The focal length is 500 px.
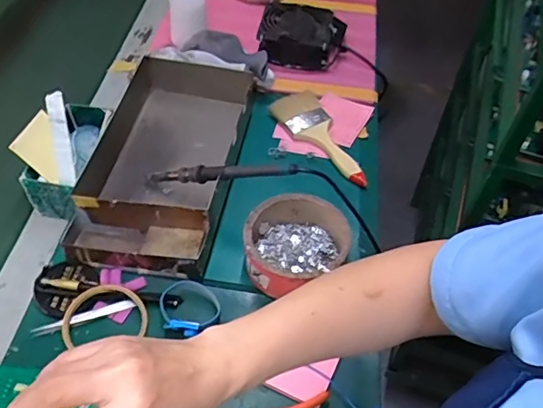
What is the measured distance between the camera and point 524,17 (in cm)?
93.4

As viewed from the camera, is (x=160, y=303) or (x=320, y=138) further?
(x=320, y=138)

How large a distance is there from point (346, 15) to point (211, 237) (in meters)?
0.640

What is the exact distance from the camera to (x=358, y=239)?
0.636m

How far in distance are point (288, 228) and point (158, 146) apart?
0.764 ft

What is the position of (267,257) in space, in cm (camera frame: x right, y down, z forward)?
(-0.4, 6.5, 60.7)

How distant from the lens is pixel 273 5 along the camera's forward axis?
0.914 metres

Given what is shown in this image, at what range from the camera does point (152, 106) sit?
2.511ft

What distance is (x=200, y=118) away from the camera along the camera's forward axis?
0.749 m

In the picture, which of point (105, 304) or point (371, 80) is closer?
point (105, 304)

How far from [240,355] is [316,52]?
0.634 metres

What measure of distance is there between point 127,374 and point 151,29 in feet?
2.514

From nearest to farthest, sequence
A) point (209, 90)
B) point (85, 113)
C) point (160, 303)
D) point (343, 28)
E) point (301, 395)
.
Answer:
1. point (301, 395)
2. point (160, 303)
3. point (85, 113)
4. point (209, 90)
5. point (343, 28)

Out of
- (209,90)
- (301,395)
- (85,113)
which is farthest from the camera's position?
(209,90)

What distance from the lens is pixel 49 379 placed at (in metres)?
0.275

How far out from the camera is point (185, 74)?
775mm

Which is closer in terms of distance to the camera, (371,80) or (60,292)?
(60,292)

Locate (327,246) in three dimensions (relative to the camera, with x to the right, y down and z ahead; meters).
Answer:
(0.071, 0.053, 0.625)

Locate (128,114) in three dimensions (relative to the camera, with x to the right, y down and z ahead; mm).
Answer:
(-216, -134, 791)

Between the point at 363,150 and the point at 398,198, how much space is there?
3.959 feet

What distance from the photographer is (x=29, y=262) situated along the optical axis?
600 millimetres

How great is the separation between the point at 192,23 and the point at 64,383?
0.695 m

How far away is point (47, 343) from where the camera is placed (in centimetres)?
53.7
